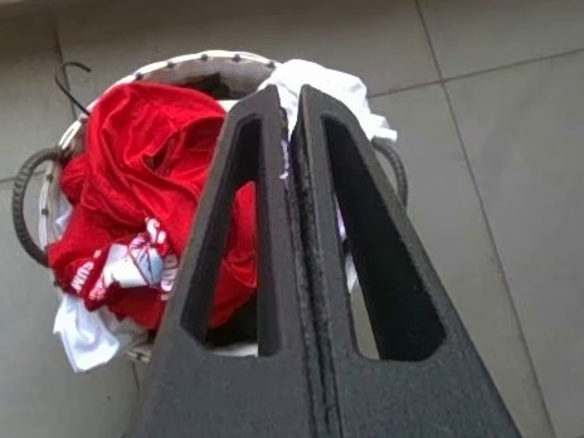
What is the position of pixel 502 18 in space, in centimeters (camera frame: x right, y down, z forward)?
(36.2, -35.3, 144.9)

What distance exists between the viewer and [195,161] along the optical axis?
906mm

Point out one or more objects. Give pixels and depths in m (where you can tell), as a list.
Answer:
- round laundry basket [162, 64]
- white shirt [334, 87]
- red garment [137, 188]: 0.854 m

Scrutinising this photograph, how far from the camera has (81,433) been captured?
1224 mm

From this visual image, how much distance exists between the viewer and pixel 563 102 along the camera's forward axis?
1456mm

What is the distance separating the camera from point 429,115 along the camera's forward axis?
1398mm

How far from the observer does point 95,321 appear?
87.3 centimetres

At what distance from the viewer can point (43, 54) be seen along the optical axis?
1.266 m

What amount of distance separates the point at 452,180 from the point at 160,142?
0.640m

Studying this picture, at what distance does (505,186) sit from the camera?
1411mm

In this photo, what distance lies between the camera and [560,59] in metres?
1.464

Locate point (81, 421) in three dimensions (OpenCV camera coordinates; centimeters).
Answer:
(-32.2, 30.2, 122.7)

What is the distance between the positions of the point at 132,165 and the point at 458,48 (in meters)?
0.757
